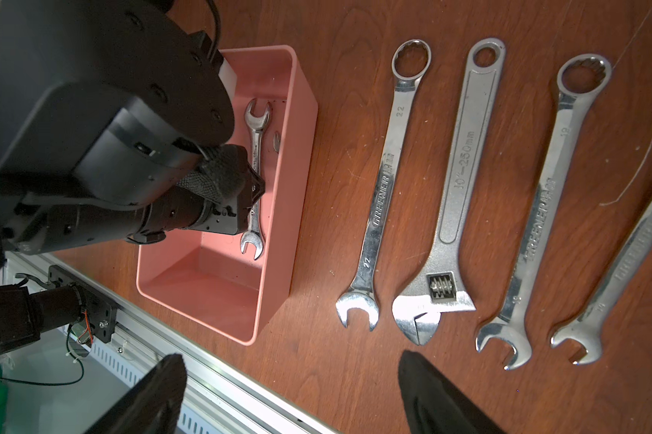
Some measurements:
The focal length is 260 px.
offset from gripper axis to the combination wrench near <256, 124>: left by 1.9 in / up by 2.2 in
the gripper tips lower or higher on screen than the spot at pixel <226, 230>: lower
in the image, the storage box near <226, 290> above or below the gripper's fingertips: above
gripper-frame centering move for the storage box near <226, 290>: left by 3.5 in / down by 4.5 in
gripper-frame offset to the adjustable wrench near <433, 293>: right by 4.7 in / down by 2.5 in / forward by 4.6 in
